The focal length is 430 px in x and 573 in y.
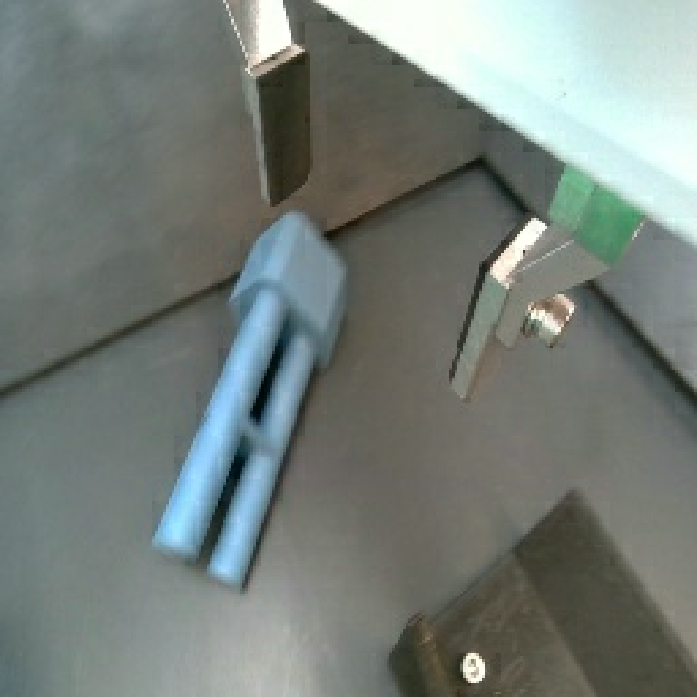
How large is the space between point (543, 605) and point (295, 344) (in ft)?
0.55

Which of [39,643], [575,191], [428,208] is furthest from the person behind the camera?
[428,208]

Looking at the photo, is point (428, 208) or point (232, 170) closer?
point (232, 170)

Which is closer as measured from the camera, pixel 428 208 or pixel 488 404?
pixel 488 404

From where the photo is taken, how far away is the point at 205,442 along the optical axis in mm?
205

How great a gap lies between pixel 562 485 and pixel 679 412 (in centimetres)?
9.3

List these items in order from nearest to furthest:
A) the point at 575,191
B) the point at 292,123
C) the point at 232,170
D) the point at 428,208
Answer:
the point at 575,191 → the point at 292,123 → the point at 232,170 → the point at 428,208

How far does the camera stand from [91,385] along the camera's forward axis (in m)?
0.27

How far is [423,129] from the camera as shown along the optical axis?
33.9cm

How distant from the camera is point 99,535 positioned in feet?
0.76

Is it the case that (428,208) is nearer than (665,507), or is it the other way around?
(665,507)

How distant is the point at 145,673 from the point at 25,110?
24.6 cm

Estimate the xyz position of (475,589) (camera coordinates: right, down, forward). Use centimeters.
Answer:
(6.8, 9.0, 21.3)

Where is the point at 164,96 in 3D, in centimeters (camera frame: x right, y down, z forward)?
(-11.3, -12.3, 27.3)

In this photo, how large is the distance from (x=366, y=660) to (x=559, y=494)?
12.9cm

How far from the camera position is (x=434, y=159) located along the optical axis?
0.35 meters

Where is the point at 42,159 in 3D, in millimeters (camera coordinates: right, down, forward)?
(-180, -87, 255)

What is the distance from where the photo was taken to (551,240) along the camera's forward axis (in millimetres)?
98

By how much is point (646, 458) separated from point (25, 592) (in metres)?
0.35

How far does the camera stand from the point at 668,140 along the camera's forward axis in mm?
58

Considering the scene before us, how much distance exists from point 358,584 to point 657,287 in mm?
240

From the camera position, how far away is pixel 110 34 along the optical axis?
0.26 meters

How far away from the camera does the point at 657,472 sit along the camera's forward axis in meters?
0.25
